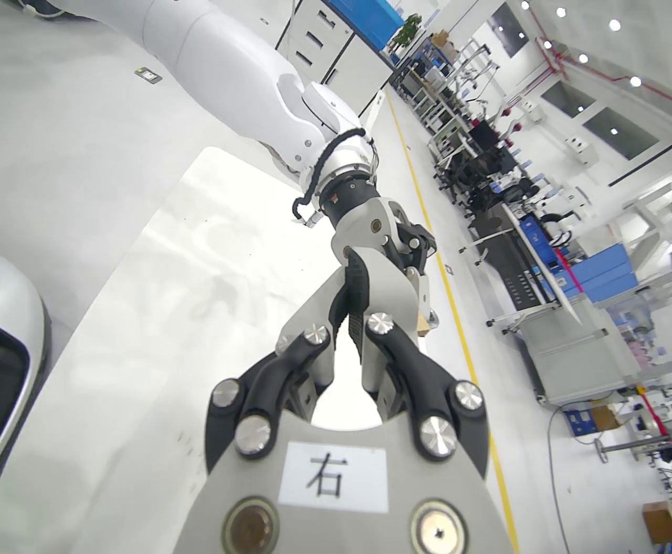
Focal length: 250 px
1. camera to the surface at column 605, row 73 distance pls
About 4.93 m
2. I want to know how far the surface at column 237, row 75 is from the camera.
About 0.23 m
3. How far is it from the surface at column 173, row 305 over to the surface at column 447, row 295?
About 2.59 m
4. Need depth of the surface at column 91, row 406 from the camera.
About 0.23 m
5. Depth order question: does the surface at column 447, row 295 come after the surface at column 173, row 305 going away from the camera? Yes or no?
Yes
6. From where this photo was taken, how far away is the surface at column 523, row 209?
About 3.81 m
